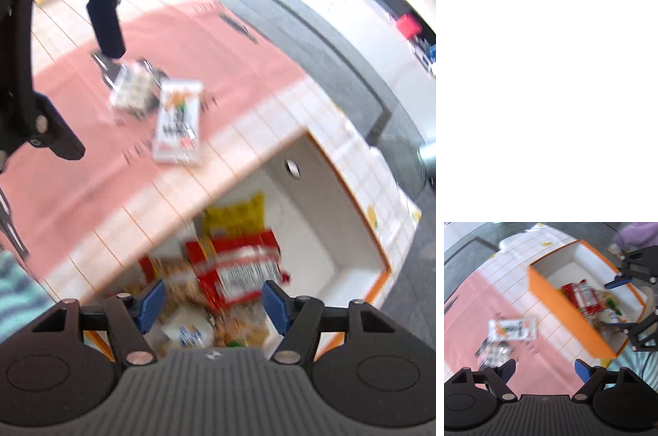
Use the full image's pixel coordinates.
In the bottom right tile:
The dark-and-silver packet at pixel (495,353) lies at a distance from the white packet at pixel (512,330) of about 7 centimeters.
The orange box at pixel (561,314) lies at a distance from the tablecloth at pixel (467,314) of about 26 centimeters.
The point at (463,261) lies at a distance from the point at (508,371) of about 116 centimeters.
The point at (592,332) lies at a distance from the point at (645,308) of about 20 centimeters.
